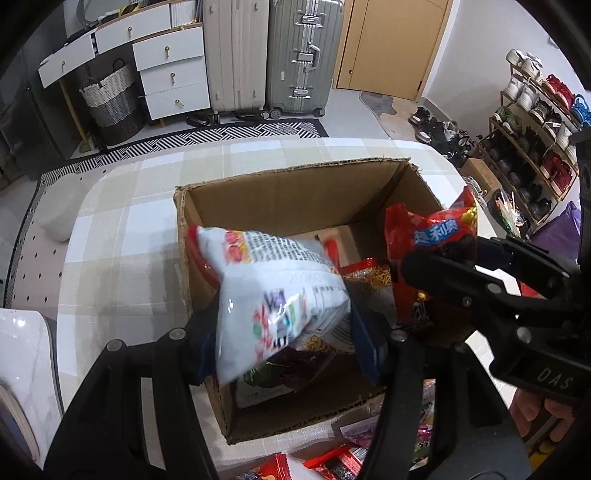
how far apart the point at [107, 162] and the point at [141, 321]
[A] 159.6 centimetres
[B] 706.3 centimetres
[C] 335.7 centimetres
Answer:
A
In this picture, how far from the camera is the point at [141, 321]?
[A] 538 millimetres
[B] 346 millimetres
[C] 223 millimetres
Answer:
C
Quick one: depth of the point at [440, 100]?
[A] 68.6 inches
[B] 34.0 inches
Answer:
A
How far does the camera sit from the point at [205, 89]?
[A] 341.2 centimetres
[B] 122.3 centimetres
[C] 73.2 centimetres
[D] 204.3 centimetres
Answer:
B
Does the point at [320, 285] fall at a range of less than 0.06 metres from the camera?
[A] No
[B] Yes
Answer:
A
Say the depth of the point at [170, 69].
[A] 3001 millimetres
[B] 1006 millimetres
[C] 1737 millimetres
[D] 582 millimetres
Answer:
B
